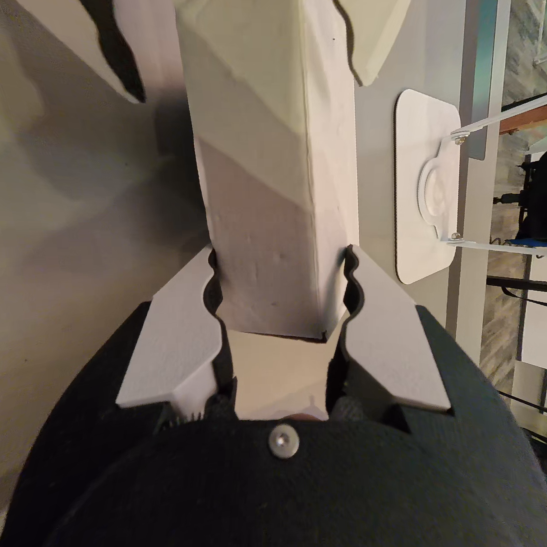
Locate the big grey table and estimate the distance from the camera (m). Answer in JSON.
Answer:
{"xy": [64, 196], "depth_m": 0.127}

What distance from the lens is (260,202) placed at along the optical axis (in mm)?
101

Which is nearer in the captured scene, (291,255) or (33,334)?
(291,255)

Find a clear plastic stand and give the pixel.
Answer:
(442, 196)

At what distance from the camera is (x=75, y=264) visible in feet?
0.438

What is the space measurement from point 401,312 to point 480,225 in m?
0.504

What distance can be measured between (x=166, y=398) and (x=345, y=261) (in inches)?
3.78

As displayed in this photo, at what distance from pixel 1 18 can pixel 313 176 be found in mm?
149

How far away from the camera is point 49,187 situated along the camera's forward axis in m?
0.124

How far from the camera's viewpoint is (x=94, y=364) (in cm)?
7.1

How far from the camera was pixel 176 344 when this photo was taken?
0.076 m

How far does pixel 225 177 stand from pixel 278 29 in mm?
51

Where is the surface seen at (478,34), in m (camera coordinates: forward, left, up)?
(0.354, -0.306, 0.356)

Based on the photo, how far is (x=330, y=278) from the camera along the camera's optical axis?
11.6 centimetres

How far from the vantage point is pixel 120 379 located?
67mm

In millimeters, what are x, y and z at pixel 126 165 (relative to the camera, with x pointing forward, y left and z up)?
(140, 80, 60)

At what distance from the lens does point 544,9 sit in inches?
100.50

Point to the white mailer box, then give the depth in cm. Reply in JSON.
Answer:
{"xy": [258, 132], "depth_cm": 9.3}

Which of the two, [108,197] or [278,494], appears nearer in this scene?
[278,494]

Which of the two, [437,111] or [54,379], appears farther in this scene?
[437,111]
